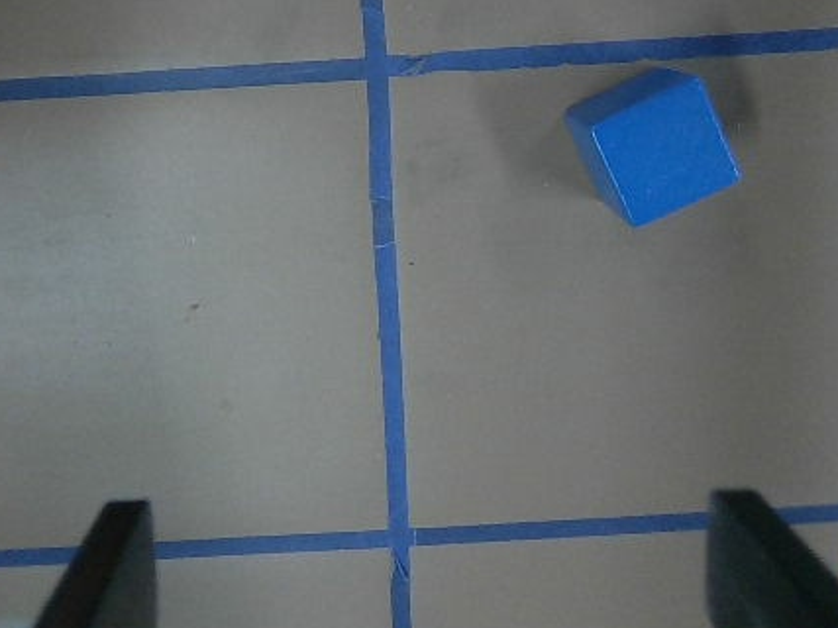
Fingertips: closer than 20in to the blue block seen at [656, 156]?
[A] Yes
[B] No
A

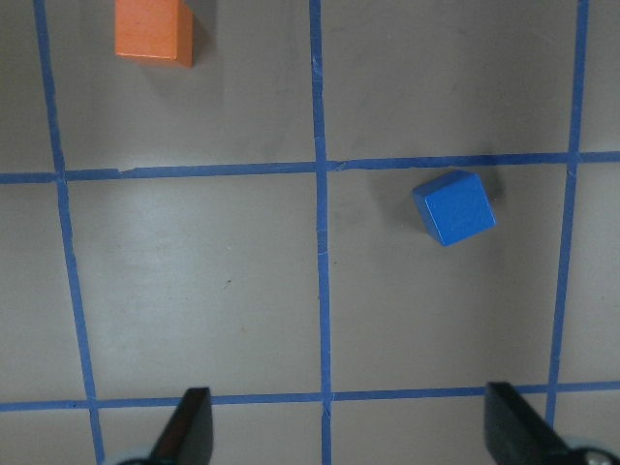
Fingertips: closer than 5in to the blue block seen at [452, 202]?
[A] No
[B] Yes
A

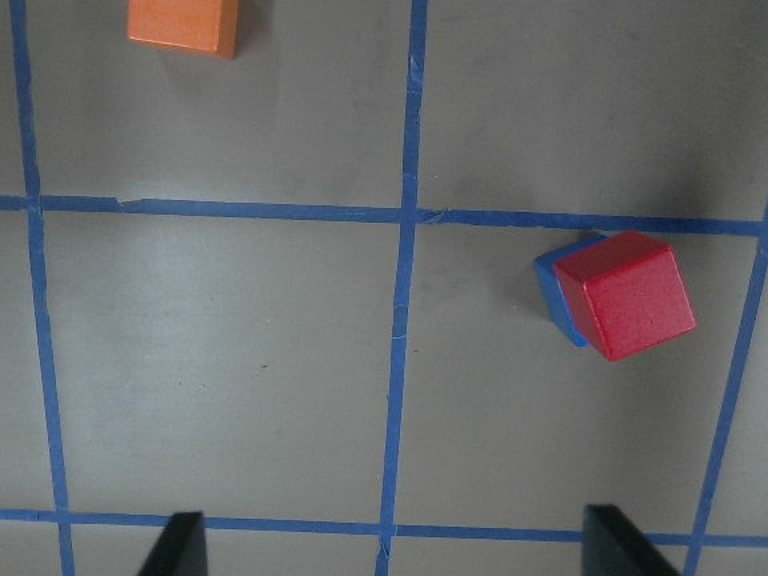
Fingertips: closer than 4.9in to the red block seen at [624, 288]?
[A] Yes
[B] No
B

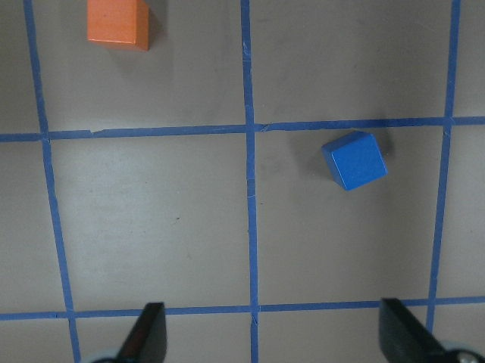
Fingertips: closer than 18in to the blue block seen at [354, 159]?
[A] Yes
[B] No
A

